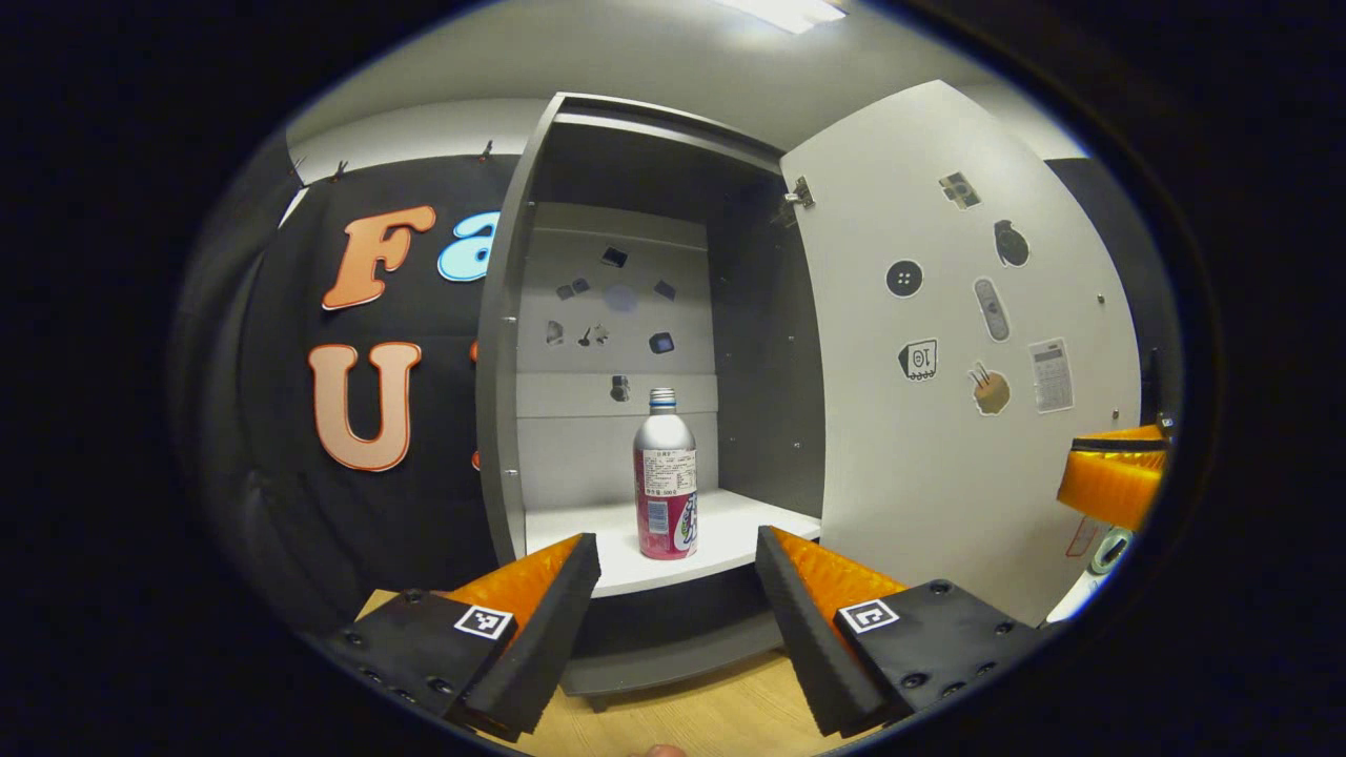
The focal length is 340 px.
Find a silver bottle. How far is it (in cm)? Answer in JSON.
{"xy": [665, 483], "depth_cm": 32.2}
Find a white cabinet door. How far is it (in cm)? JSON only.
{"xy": [946, 368], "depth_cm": 23.3}
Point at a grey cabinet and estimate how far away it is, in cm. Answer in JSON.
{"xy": [501, 347], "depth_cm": 24.1}
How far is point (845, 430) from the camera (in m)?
0.351
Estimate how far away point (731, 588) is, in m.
0.502
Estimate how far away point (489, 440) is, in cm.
21.6
